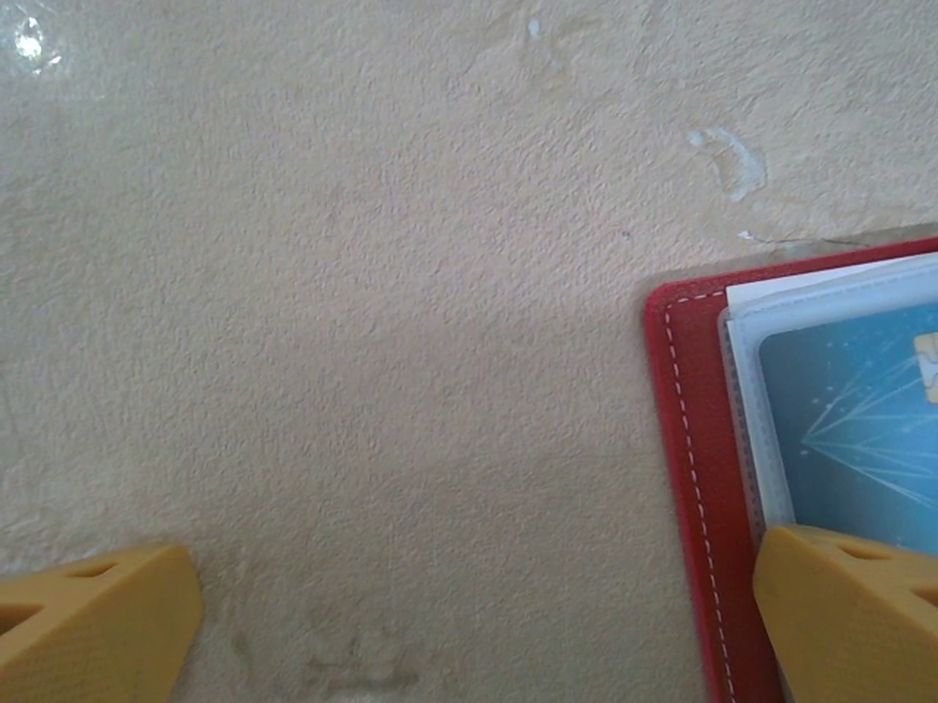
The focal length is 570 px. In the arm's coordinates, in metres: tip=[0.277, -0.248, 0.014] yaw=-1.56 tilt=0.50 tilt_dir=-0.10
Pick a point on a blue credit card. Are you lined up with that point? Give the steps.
Blue credit card: at (852, 384)
Going straight down, the gripper lands at: (467, 552)
Offset right in the image: about 0.060 m
Offset up in the image: about 0.027 m
Image right, in the arm's axes = (cos(yaw), sin(yaw)) = (cos(-1.56), sin(-1.56)) = (0.011, -1.000)
Image up, in the arm's axes = (-sin(yaw), cos(yaw)) = (1.000, 0.011)
Move = offset right * image right + offset up * image up = 0.060 * (0.011, -1.000) + 0.027 * (1.000, 0.011) = (0.028, -0.060) m
Goal = tip + move = (0.277, -0.248) + (0.028, -0.060) = (0.305, -0.308) m
Distance to move = sqrt(0.028^2 + (-0.060)^2) = 0.066 m
Lined up (within 0.02 m)? 0.066 >= 0.02, so no
